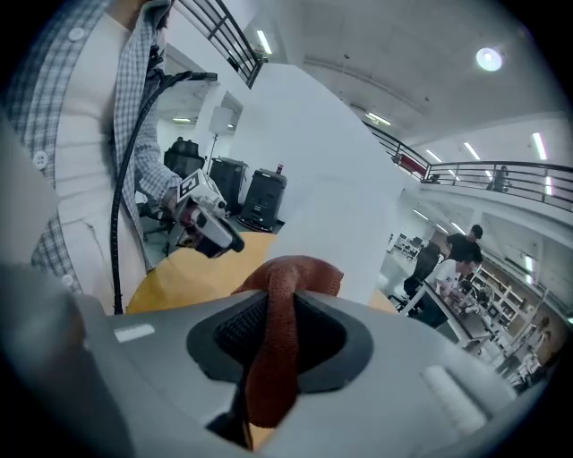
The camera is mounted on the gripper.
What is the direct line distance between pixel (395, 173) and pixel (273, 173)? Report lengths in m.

Approx. 2.42 meters

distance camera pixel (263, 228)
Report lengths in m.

Approx. 2.16 meters

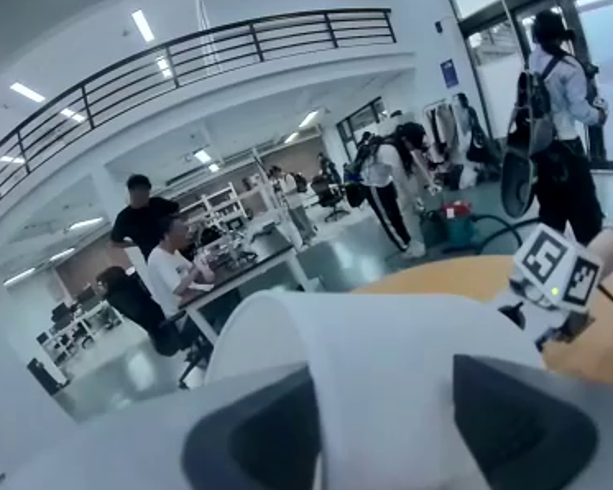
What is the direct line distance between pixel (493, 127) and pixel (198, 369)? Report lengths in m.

Approx. 4.92 meters

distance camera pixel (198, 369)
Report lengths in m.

Approx. 2.15 meters

